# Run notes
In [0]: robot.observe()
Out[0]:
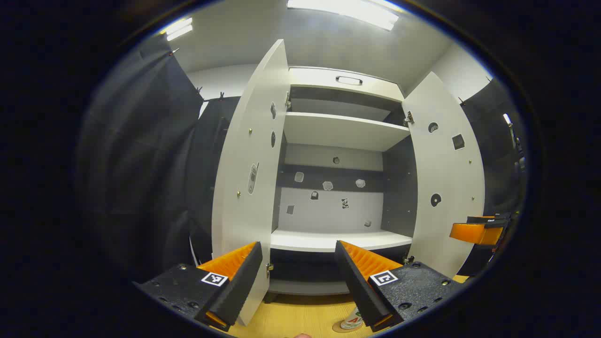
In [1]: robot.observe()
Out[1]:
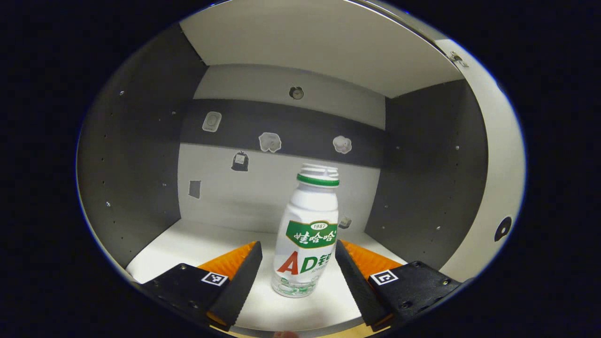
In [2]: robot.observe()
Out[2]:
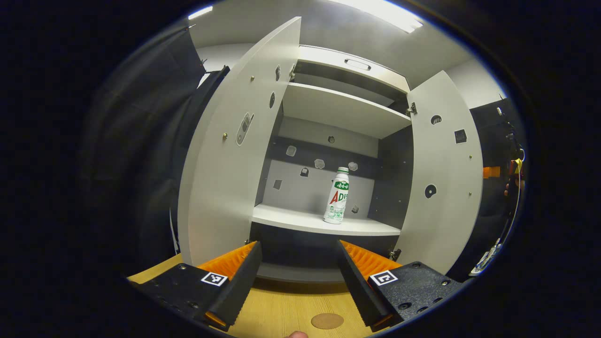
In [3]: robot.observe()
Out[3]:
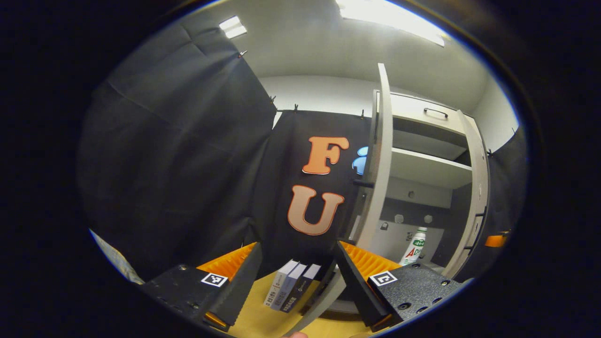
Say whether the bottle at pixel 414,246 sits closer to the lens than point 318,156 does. Yes.
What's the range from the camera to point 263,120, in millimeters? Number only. 1092
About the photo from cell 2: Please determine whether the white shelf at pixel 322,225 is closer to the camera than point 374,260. No.
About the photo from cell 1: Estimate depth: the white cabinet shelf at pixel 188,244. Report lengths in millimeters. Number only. 194
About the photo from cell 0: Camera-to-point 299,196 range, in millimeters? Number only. 657
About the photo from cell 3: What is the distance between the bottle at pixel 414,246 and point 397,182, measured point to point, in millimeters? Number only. 353
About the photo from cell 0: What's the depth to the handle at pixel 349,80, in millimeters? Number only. 521
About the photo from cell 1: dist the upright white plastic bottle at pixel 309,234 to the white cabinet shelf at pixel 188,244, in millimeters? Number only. 259
